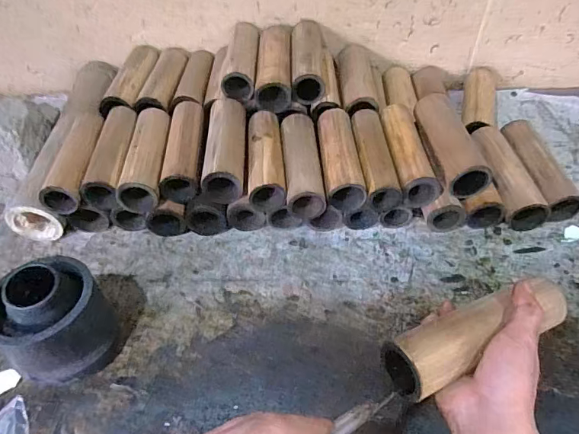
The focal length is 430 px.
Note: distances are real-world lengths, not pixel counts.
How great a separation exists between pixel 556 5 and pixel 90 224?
83.8 centimetres

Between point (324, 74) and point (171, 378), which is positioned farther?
point (324, 74)

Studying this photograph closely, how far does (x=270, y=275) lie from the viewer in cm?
56.6

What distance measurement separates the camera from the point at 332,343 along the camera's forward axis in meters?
0.500

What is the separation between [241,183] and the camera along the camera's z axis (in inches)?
22.82

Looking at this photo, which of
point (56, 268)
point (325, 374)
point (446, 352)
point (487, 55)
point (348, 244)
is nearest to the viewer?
point (446, 352)

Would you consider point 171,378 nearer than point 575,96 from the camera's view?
Yes

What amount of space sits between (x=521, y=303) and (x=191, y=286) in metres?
0.376

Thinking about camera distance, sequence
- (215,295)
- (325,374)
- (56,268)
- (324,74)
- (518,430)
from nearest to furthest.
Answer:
(518,430), (56,268), (325,374), (215,295), (324,74)

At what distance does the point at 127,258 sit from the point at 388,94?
51.6 centimetres

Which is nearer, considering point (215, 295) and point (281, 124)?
point (215, 295)

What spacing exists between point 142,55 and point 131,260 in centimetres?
39.5

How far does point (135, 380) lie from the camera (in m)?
0.469

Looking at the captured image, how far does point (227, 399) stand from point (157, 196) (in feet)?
0.911

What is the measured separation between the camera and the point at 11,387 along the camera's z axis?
18.27 inches

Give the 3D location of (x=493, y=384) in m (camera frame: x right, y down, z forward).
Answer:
(0.155, 0.128, 0.329)

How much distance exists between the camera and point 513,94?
0.830m

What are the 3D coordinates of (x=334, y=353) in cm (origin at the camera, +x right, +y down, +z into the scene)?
(5.1, 15.6, 49.2)

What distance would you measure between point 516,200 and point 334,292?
27.8 centimetres

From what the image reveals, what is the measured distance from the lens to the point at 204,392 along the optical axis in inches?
18.13

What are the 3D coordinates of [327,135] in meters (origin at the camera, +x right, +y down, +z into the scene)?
(0.055, -0.119, 0.632)

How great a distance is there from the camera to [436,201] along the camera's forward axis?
0.592 metres

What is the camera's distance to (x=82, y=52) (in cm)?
80.9
